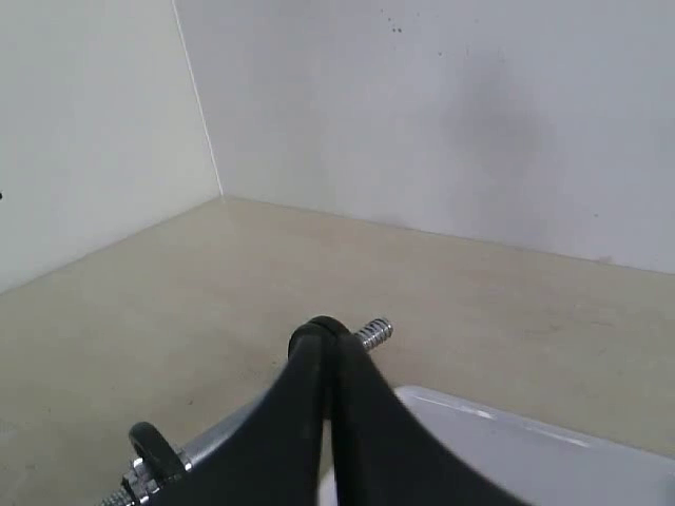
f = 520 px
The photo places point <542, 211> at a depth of 28 inches.
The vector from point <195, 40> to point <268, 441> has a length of 45 inches.
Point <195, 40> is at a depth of 43 inches.
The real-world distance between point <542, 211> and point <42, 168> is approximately 33 inches.
